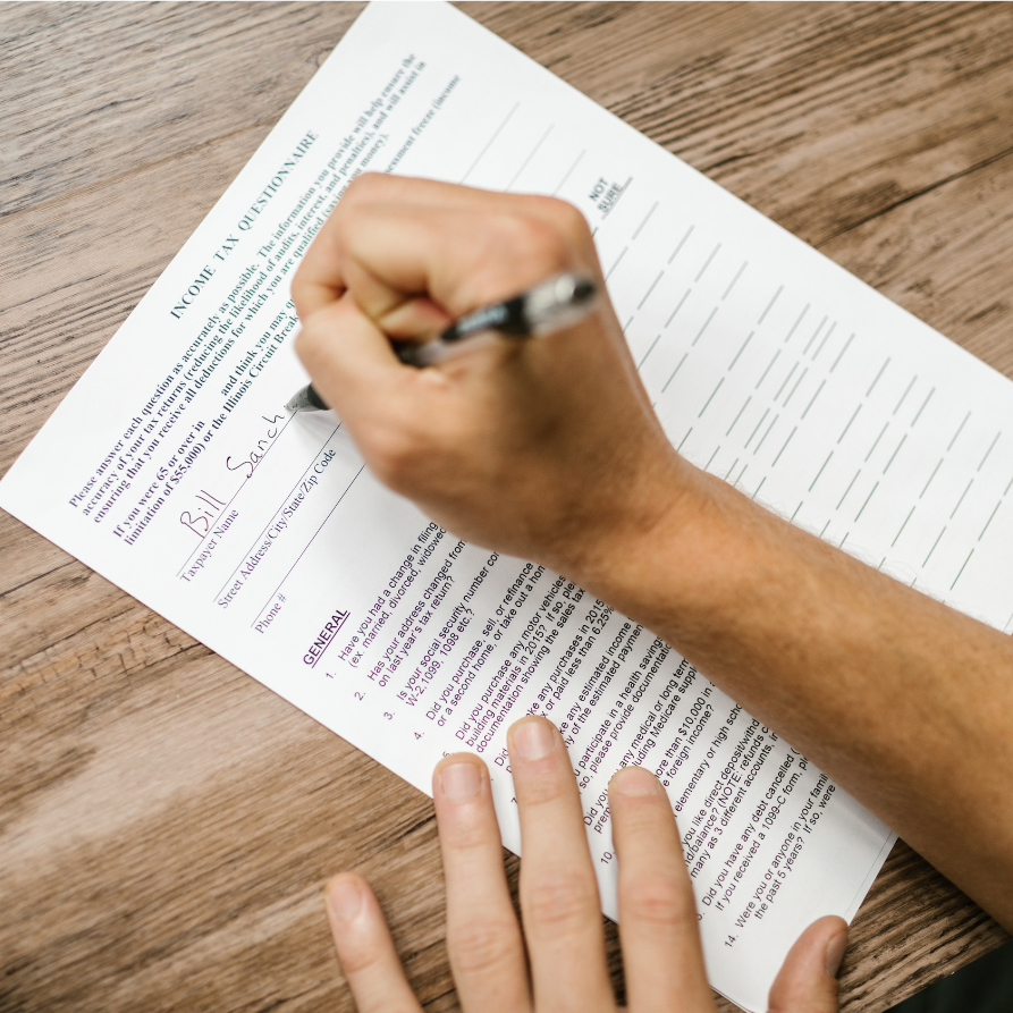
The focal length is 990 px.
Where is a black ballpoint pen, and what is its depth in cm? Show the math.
Position in the image: (494, 318)
Edge pixels: (285, 406), (596, 286)
Size in the image = √((596 − 285)² + (406 − 286)²) = 333 px
Physical size ≈ 9.0 cm
Distance = focal length × physical size ÷ size in the image = 990 × 9.0 ÷ 333 = 26.8 cm
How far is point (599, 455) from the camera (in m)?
0.352
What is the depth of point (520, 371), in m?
0.315
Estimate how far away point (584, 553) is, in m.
0.375
